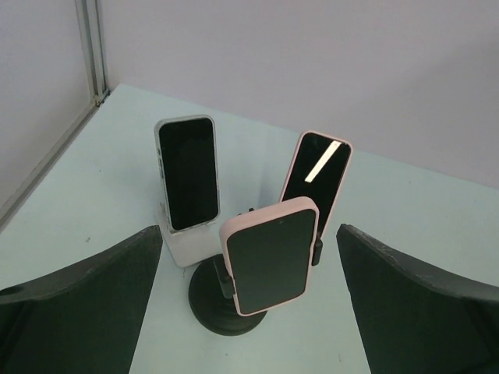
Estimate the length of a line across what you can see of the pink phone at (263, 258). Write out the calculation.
Physical span ≈ 7.4 cm
Opposite edges: (227, 270), (314, 244)
Span in pixels = √((314 - 227)² + (270 - 244)²) = 91 px
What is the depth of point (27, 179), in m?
0.49
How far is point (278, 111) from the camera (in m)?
0.66
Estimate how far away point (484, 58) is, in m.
0.54
